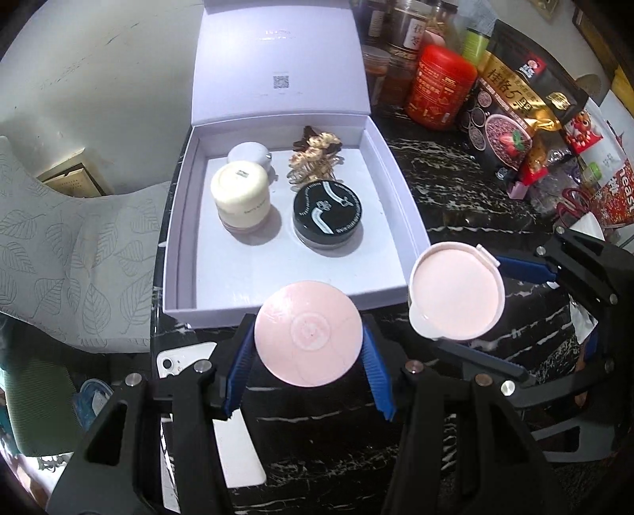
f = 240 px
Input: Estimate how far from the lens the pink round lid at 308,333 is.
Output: Maybe 10.5 centimeters.
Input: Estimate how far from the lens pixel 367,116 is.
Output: Maybe 27.1 centimeters.
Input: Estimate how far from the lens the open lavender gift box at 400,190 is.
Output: Maybe 23.1 centimeters.
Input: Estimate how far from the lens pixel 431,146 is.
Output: Maybe 35.0 centimeters.
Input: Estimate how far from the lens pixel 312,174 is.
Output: Maybe 25.1 centimeters.
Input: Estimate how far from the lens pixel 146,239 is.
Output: Maybe 53.8 centimeters.
